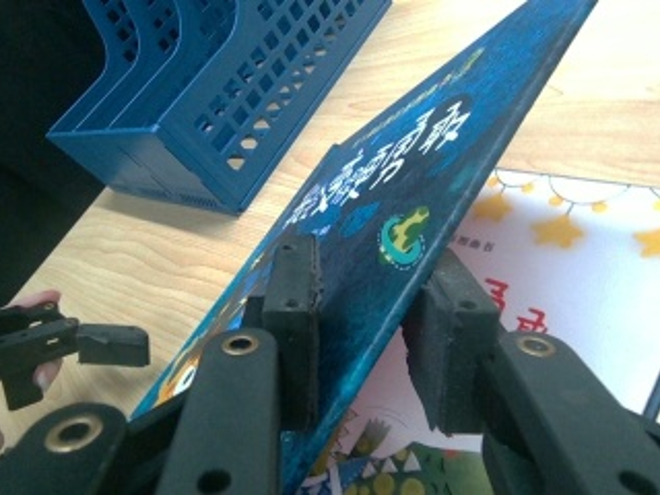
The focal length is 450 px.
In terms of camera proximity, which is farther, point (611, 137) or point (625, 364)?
point (611, 137)

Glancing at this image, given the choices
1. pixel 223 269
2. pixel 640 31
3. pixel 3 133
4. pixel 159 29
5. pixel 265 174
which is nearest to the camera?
pixel 640 31

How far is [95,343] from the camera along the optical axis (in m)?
0.254

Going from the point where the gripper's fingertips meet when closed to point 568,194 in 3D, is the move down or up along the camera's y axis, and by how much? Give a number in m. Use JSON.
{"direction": "up", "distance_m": 0.030}

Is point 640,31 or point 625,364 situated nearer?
point 625,364

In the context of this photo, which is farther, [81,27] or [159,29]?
[81,27]

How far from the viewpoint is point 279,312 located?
75 millimetres

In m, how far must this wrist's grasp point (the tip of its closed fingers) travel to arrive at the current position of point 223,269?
0.213

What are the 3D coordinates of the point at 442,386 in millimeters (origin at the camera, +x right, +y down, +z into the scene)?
(19, 24, 77)

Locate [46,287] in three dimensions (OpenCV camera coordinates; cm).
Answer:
(-28.8, 4.1, 44.9)

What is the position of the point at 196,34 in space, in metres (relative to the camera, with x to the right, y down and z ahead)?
(-0.111, -0.179, 0.372)

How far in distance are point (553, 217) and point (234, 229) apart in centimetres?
21.4

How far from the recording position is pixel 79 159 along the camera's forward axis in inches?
17.79

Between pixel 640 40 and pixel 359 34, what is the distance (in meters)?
0.227

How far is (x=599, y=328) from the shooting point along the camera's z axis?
0.546ft

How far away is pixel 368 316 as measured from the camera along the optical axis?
0.288ft

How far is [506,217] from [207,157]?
0.200 m

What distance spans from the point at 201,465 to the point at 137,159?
0.343 m

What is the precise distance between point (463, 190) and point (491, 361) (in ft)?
0.108

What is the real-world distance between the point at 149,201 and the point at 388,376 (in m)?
0.335

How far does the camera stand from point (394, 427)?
18.3 cm

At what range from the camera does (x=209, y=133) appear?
0.308m

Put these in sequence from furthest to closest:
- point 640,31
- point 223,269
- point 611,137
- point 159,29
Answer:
point 159,29 > point 223,269 > point 640,31 > point 611,137

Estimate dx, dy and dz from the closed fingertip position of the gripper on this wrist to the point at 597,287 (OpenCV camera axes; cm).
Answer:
(9.7, 0.9, 6.3)

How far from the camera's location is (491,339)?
0.074 m

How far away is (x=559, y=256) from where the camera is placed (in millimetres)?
190

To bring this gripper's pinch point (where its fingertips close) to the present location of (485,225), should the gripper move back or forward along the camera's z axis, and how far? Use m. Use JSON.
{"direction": "forward", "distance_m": 0.107}
